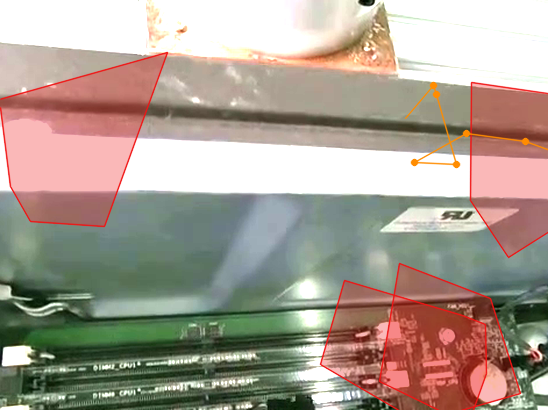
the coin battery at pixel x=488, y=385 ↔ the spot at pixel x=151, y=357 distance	15.5cm
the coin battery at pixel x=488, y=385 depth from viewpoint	21.2cm
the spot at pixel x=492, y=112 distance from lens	7.1cm
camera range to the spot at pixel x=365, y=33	30.0cm
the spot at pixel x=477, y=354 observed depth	22.4cm
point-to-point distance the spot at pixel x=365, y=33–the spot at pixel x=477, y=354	20.2cm
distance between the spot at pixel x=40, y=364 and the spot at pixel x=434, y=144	16.1cm
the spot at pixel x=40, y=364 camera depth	16.4cm
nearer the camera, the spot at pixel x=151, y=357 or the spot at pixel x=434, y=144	the spot at pixel x=434, y=144
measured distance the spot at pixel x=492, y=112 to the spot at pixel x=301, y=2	20.1cm
